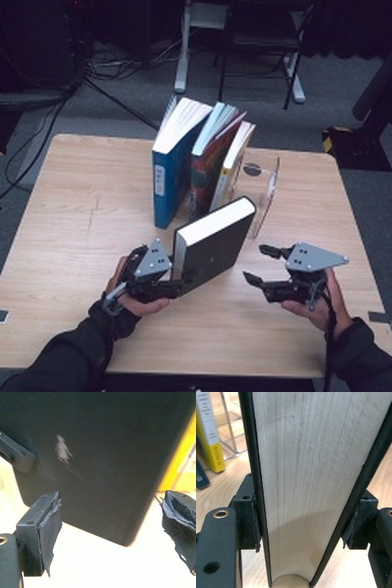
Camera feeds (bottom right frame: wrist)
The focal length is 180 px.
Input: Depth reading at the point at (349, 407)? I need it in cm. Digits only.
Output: 4.7
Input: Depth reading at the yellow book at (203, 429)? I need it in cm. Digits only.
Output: 18.1
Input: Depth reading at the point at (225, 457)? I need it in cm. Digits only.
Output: 25.3
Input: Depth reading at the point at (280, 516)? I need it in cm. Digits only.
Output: 7.6
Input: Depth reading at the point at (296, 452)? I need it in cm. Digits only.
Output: 5.6
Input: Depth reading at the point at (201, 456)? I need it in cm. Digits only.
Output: 23.7
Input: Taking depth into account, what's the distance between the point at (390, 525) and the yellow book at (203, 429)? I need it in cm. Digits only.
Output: 19.0
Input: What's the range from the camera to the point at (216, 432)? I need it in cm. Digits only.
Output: 19.3
